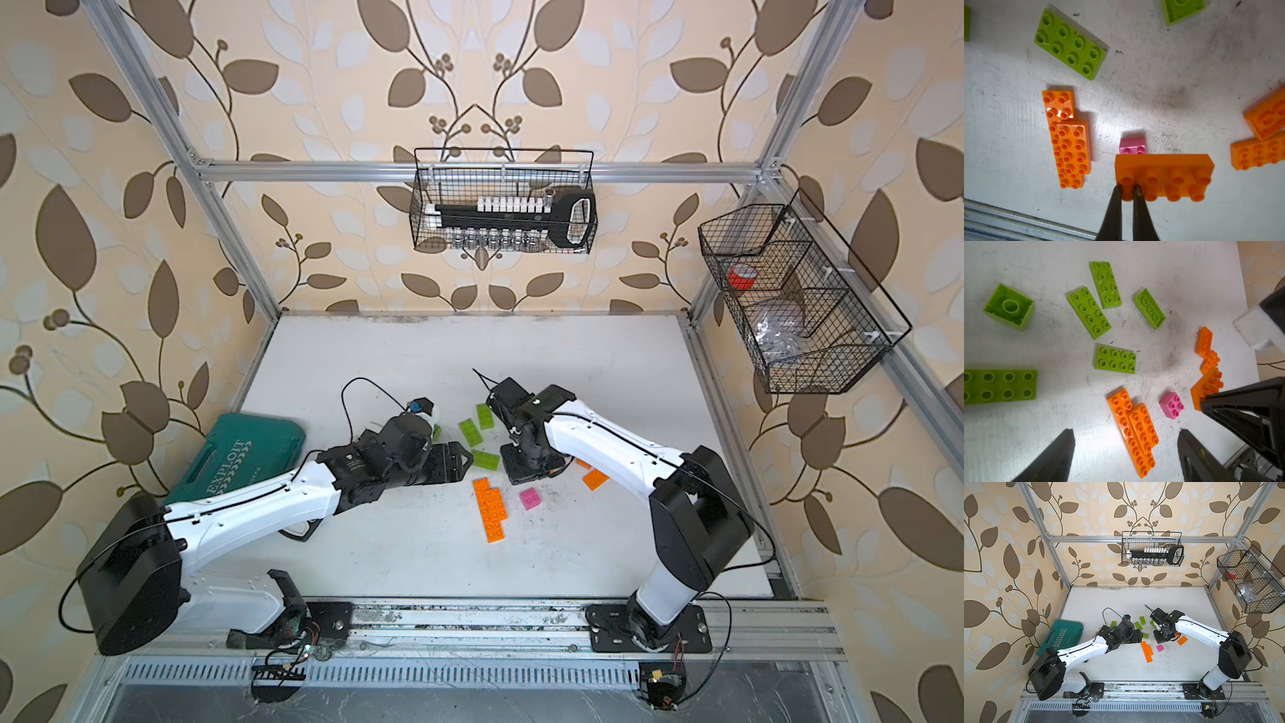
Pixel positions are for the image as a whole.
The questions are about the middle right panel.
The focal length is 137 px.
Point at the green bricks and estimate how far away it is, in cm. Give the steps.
Pixel: (1088, 312)
Edge pixels: (1079, 318), (1098, 306)
Size in the image = sqrt((1098 - 1079)^2 + (318 - 306)^2) = 22 px
Physical size ≈ 3.2 cm
Depth = focal length * physical size / size in the image = 137 * 3.2 / 22 = 19.9 cm
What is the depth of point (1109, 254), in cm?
22.4
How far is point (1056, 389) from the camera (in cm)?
17.0
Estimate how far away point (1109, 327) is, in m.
0.201
